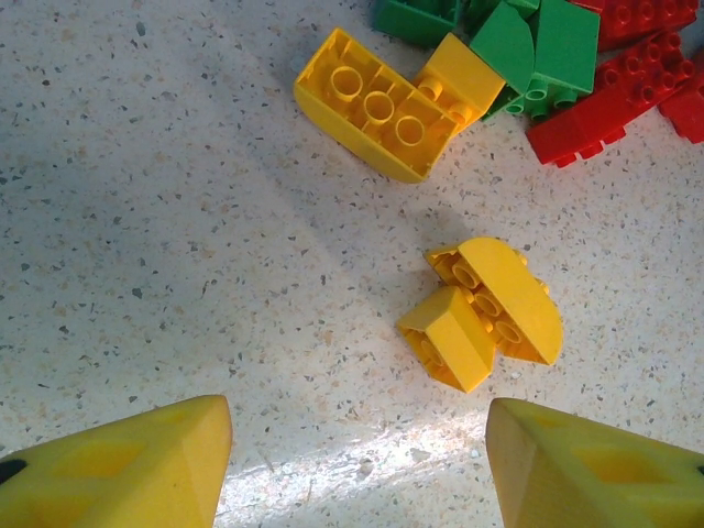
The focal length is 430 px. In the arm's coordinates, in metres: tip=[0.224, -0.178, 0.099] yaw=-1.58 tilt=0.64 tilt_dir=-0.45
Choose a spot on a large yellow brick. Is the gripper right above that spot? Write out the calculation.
Large yellow brick: pixel (380, 105)
Spot straight below the gripper: (294, 365)
Offset right in the picture ≈ 0.030 m
Offset up in the picture ≈ 0.106 m
Picture right, in the arm's axes = (cos(yaw), sin(yaw)) = (cos(-1.58), sin(-1.58)) = (-0.009, -1.000)
Picture up, in the arm's axes = (-sin(yaw), cos(yaw)) = (1.000, -0.009)
Move = offset right * picture right + offset up * picture up = 0.030 * (-0.009, -1.000) + 0.106 * (1.000, -0.009) = (0.106, -0.031) m
New position = tip + move = (0.224, -0.178) + (0.106, -0.031) = (0.330, -0.209) m
Distance to move = sqrt(0.106^2 + (-0.031)^2) = 0.110 m
Lined up (within 0.02 m)? 0.110 >= 0.02, so no
